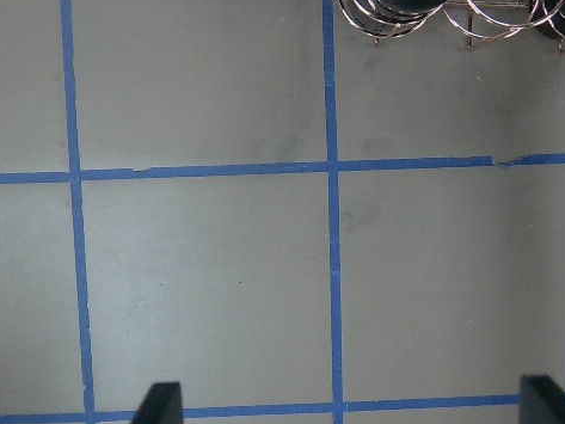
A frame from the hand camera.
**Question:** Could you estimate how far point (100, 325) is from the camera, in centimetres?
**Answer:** 55.3 cm.

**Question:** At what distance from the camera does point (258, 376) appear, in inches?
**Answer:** 21.9 in.

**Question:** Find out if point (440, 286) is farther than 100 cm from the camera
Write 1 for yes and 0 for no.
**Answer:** 0

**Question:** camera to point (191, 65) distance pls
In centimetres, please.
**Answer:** 51.5 cm.

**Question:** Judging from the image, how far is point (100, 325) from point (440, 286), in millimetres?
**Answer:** 333 mm.

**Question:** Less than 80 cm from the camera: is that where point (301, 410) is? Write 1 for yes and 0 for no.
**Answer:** 1

